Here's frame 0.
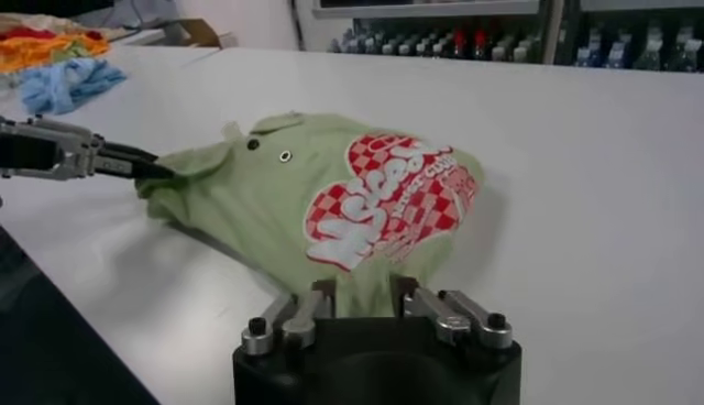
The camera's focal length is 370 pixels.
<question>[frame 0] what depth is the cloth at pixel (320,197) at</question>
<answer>12.6 in</answer>
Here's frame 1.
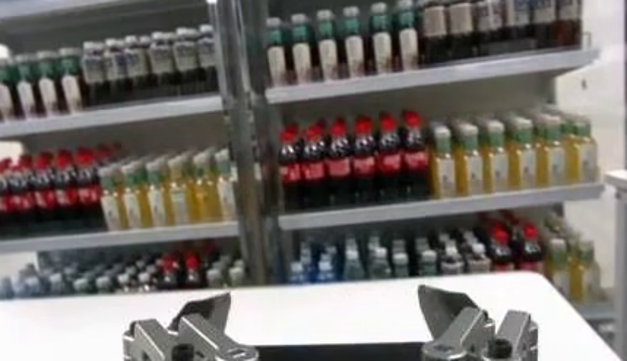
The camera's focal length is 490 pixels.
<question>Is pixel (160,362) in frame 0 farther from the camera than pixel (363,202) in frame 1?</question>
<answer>nope</answer>
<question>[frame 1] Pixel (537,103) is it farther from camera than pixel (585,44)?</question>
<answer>yep</answer>
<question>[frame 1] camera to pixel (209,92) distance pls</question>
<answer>55.1 in</answer>
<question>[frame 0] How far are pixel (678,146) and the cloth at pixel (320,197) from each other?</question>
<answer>13.5 in</answer>
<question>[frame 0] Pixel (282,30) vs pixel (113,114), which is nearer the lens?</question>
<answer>pixel (113,114)</answer>
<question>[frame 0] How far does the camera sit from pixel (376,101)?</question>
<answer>20.9 in</answer>
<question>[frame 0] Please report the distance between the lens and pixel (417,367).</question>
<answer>5.6 in</answer>
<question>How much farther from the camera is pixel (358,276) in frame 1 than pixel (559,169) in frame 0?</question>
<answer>40.0 in</answer>
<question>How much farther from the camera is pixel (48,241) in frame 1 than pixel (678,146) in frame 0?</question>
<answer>43.0 in</answer>
